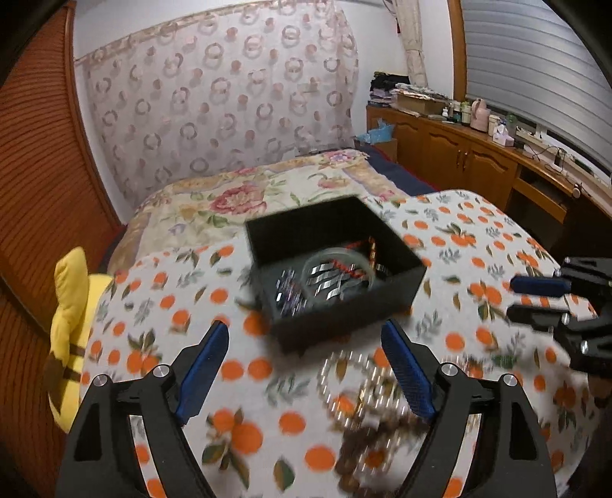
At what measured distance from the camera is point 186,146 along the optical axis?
1593mm

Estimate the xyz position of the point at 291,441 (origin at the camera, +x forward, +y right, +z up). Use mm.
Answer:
(132, -11, -129)

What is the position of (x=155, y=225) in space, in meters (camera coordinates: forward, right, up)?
(0.849, -0.644, 0.151)

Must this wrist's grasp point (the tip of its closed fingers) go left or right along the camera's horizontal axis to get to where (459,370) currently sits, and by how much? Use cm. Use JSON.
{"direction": "right", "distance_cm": 5.7}

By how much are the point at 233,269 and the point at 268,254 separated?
1.85 inches

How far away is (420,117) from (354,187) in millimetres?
1009

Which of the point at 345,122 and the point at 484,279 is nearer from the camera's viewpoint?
the point at 484,279

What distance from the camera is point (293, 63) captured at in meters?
1.426

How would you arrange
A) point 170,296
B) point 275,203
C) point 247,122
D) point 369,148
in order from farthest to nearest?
point 247,122 → point 369,148 → point 275,203 → point 170,296

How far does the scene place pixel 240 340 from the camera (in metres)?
0.199

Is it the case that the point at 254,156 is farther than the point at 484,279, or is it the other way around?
the point at 254,156

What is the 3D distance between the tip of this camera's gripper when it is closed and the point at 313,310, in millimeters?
21

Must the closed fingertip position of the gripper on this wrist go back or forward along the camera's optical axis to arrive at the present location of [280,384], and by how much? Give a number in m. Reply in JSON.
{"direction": "forward", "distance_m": 0.036}

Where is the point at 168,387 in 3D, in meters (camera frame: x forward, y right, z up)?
(0.064, -0.048, -0.045)

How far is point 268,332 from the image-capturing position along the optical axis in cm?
20.3

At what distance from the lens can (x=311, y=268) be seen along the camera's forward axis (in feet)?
0.759

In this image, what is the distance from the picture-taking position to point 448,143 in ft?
3.977

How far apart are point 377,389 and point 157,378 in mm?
152

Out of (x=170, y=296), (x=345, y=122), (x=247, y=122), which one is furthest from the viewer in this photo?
(x=345, y=122)

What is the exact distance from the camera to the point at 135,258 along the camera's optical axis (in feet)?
2.225

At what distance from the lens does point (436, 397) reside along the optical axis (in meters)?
0.060

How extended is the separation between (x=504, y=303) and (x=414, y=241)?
143mm

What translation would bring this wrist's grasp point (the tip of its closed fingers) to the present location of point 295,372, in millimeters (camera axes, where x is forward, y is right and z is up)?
(44, -8, -55)

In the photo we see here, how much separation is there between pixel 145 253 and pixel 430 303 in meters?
0.856

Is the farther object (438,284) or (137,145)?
(137,145)

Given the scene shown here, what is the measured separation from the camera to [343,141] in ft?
6.539

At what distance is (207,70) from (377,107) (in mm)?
1509
